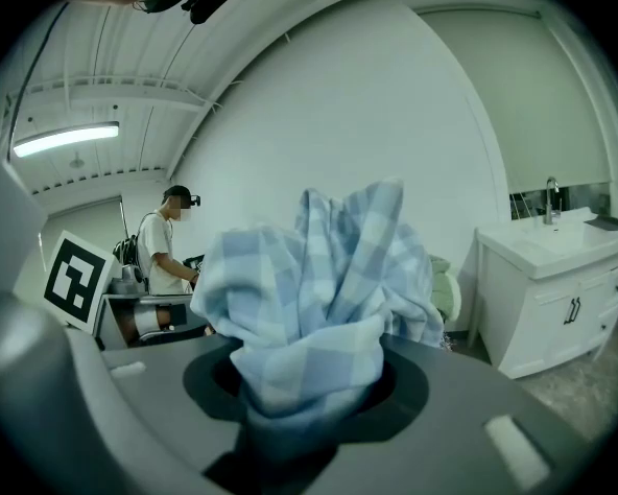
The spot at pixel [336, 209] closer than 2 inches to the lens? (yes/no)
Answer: no
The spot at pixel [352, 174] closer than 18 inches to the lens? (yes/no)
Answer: no
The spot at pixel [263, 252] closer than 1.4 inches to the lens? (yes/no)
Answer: no
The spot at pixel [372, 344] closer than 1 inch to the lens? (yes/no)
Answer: no
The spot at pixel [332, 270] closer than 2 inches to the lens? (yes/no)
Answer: no
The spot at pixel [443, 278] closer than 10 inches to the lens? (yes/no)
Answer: no
